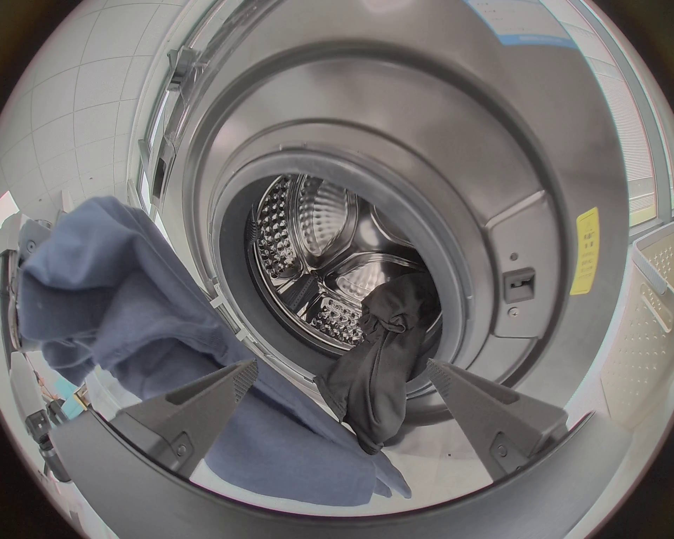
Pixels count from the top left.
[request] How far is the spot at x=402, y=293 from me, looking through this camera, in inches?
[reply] 11.3 in
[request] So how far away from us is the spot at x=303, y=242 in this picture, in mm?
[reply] 530 mm
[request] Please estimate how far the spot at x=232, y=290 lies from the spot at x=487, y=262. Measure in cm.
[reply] 30.7 cm
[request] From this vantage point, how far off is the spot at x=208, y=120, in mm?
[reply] 124 mm
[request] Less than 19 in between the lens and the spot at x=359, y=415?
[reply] yep
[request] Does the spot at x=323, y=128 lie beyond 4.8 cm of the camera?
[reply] yep
